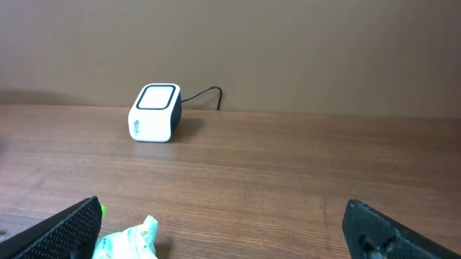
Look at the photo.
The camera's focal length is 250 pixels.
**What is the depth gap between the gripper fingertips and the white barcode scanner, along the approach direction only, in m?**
about 0.378 metres

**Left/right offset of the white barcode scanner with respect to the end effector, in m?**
0.134 metres left

